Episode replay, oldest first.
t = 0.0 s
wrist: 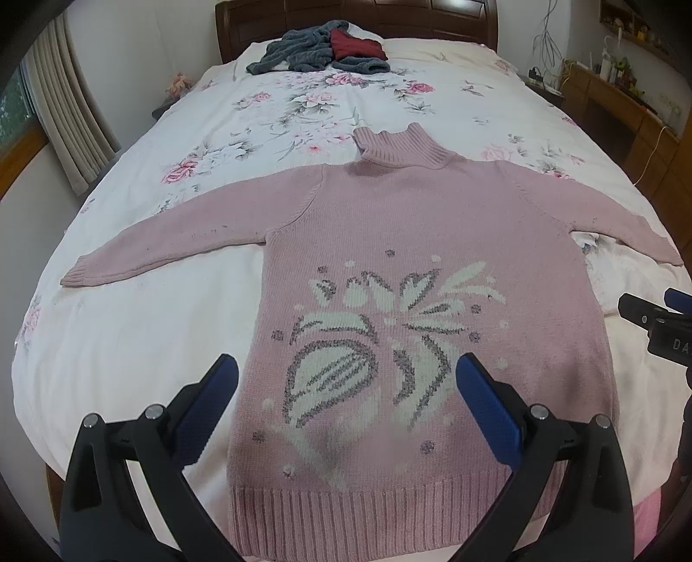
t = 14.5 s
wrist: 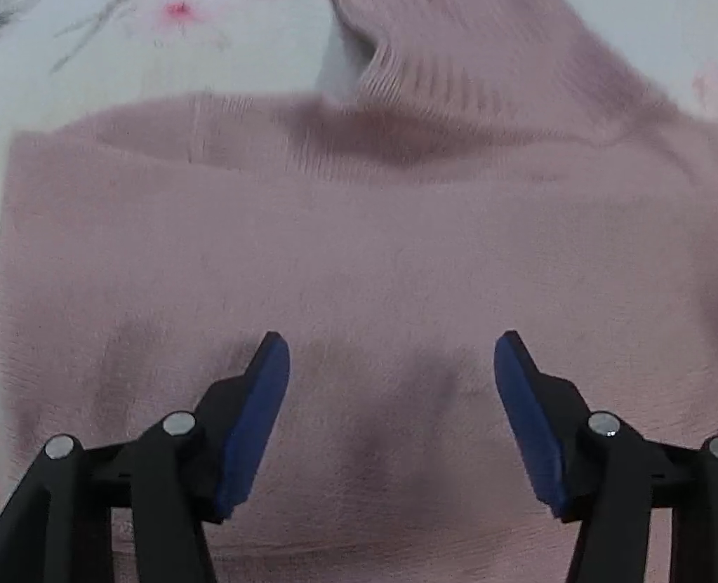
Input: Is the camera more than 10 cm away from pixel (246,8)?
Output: Yes.
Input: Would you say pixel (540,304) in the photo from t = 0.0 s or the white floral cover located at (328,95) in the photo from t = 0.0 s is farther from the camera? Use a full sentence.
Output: For pixel (540,304) in the photo from t = 0.0 s versus the white floral cover located at (328,95) in the photo from t = 0.0 s, the deeper object is the white floral cover located at (328,95) in the photo from t = 0.0 s.
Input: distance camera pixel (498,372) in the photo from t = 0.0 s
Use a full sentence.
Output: Pixel (498,372) in the photo from t = 0.0 s lies at roughly 21.2 cm from the camera.
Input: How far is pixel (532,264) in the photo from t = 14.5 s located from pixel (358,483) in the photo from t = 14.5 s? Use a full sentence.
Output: distance from pixel (532,264) in the photo from t = 14.5 s to pixel (358,483) in the photo from t = 14.5 s is roughly 10.0 cm
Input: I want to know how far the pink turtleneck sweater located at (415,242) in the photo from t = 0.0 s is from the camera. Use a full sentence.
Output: The distance from the camera to the pink turtleneck sweater located at (415,242) in the photo from t = 0.0 s comes out to 32.2 cm.
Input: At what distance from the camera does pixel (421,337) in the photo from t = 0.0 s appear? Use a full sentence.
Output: Seen from the camera, pixel (421,337) in the photo from t = 0.0 s lies at a depth of 24.4 cm.
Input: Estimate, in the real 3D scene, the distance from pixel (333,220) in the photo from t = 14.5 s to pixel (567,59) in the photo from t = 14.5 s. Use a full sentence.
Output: The distance separating pixel (333,220) in the photo from t = 14.5 s and pixel (567,59) in the photo from t = 14.5 s is roughly 16.7 cm.
